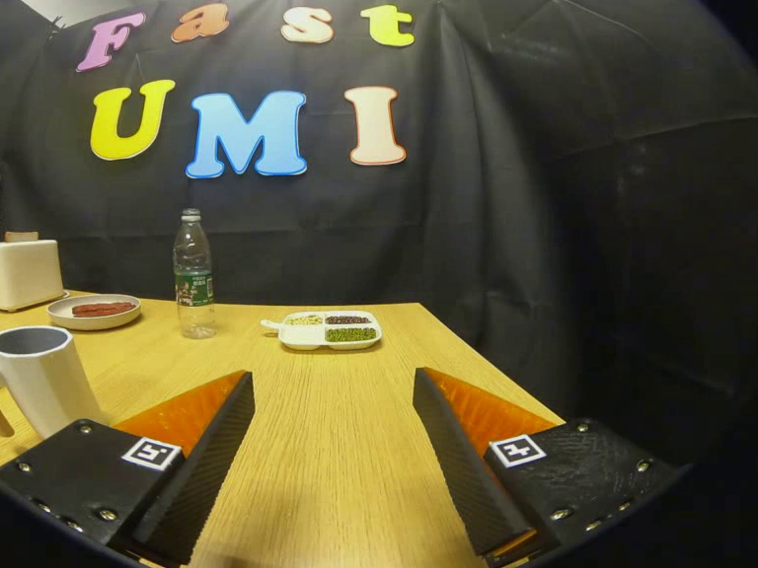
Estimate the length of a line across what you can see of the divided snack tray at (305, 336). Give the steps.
Real span ~ 15.3 cm
Edges: (277, 330), (381, 330)
Span in pixels = 381 - 277 = 104 px
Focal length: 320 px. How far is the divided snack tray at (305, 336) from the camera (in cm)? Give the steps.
Depth = focal length * real span / span in pixels = 320 * 15.3 / 104 = 47.1 cm
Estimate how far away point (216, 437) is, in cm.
8.6
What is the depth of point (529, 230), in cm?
66.6
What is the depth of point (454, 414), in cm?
9.7
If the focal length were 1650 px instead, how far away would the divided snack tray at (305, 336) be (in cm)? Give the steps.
Depth = focal length * real span / span in pixels = 1650 * 15.3 / 104 = 242.7 cm
